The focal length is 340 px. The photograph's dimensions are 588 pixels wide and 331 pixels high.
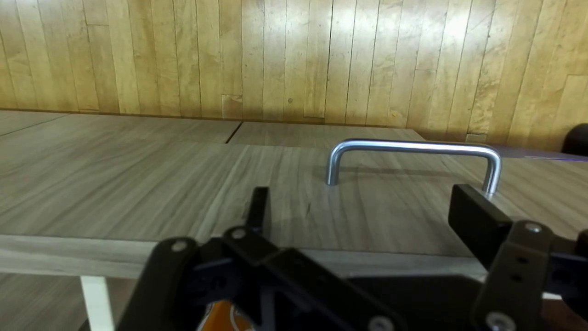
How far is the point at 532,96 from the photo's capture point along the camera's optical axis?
0.88 metres

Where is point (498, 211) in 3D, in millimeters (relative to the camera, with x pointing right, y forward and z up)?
(78, 131, -18)

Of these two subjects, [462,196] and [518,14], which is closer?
[462,196]

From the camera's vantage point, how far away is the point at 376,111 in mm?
905

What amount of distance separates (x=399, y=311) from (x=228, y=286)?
60mm

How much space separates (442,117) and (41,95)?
1097 millimetres

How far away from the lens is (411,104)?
897mm

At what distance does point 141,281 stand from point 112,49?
38.00 inches

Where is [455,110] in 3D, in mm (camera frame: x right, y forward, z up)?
(423, 898, 148)

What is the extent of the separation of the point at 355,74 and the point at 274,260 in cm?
84.2

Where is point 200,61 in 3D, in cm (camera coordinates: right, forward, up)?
(-25.3, 88.3, 27.2)

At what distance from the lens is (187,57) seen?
2.890 feet

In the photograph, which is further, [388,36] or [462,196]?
[388,36]

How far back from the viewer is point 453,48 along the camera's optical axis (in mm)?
851

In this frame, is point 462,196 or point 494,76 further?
point 494,76

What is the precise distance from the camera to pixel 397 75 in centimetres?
87.6

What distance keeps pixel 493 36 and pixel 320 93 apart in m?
0.45

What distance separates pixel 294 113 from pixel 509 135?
585 mm

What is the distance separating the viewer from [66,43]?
2.899 ft

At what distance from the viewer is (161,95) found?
91.4 centimetres

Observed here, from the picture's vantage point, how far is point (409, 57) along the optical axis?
0.86 m
